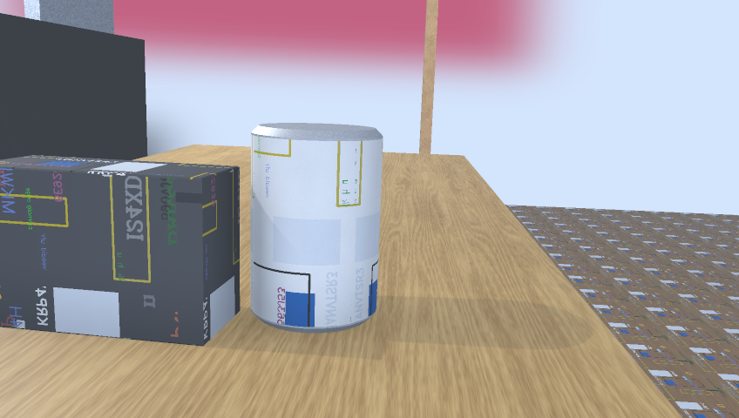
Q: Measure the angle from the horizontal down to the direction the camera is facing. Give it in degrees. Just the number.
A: 10
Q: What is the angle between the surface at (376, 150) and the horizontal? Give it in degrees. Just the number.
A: 90
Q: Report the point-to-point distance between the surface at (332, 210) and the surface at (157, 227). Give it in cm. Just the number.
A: 8.8
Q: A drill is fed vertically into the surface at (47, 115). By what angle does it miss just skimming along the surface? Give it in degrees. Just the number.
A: 0
